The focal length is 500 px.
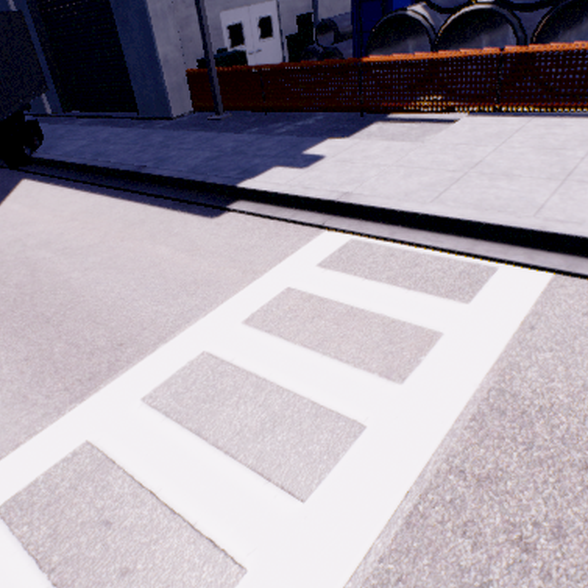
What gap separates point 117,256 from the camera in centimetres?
725

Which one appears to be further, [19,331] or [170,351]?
[19,331]

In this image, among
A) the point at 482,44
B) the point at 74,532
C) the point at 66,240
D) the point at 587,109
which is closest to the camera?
the point at 74,532

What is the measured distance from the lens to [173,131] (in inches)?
507

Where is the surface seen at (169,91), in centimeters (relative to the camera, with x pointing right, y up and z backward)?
(-381, 611, -1465)

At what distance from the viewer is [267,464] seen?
3.76m

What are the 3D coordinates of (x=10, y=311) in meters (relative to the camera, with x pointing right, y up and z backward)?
(-3.75, -0.23, -6.20)

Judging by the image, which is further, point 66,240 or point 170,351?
point 66,240

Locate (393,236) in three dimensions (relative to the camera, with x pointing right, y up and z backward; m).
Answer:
(1.24, 0.75, -6.60)

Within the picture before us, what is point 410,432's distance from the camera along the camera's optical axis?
3907mm

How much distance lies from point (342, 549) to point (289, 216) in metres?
5.24

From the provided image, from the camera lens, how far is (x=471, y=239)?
20.6 ft

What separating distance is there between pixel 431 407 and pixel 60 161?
11198 millimetres

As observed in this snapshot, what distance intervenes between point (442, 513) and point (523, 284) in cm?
297

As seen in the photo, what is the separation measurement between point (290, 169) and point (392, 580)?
23.3 feet

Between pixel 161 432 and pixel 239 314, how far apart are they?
179 cm

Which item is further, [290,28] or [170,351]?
[290,28]

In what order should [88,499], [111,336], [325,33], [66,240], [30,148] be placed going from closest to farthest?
[88,499] < [111,336] < [66,240] < [30,148] < [325,33]

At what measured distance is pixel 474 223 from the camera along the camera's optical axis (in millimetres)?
6256

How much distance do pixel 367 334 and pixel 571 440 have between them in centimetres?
187

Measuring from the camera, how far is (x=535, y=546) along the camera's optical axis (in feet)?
10.2

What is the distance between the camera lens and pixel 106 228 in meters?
8.29

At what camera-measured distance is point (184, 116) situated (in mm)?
15292
